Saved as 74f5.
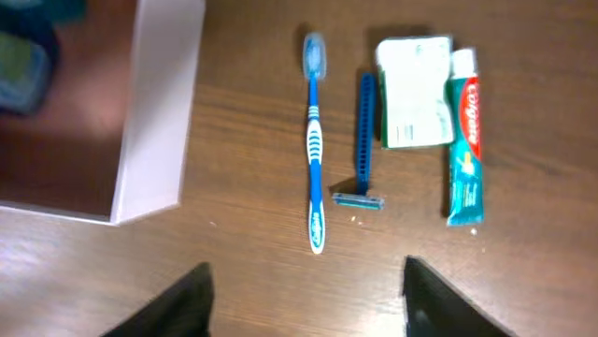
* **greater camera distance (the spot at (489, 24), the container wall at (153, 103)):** the spot at (489, 24)
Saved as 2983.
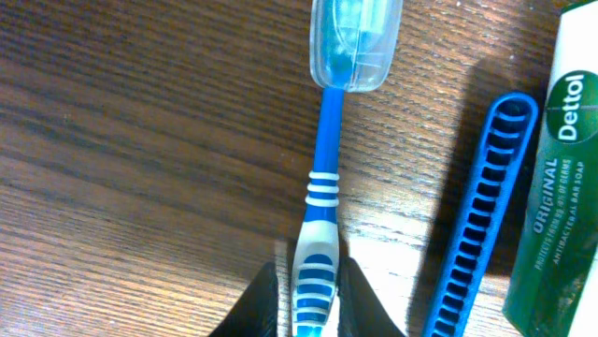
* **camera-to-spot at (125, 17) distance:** 8.3 cm
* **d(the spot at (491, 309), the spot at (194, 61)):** 12.4 cm
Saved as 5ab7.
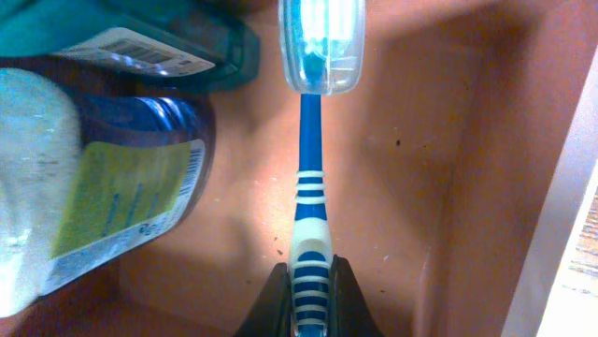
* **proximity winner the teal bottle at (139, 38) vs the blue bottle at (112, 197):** the teal bottle
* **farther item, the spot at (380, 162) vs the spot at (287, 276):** the spot at (380, 162)
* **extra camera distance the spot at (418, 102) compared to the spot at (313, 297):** 7.1 cm
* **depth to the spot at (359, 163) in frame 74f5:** 26.3 cm
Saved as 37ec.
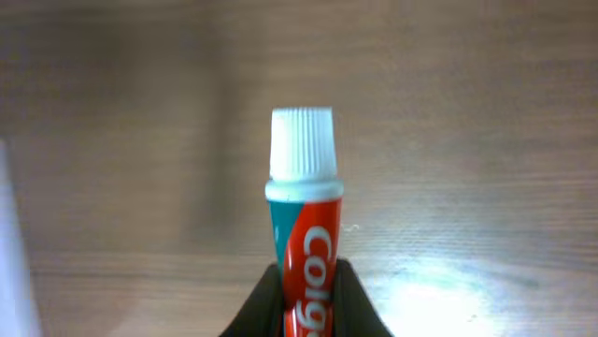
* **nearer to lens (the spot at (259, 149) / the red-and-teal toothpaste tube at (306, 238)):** the red-and-teal toothpaste tube at (306, 238)
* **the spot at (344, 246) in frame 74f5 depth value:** 27.3 cm
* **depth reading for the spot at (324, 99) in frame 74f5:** 27.1 cm
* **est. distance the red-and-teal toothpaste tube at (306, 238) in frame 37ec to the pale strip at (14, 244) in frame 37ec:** 21.8 cm
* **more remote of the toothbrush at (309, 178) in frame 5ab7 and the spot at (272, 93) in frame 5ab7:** the spot at (272, 93) in frame 5ab7
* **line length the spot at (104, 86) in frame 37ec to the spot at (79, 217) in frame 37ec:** 8.3 cm
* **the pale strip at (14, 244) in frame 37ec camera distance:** 19.1 cm
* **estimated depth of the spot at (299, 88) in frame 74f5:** 27.2 cm
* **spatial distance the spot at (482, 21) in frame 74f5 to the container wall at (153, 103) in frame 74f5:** 27.9 cm
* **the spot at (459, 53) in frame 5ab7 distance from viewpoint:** 14.8 cm
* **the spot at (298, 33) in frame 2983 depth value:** 8.4 cm
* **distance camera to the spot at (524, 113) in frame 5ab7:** 9.8 cm
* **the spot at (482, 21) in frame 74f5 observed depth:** 26.1 cm
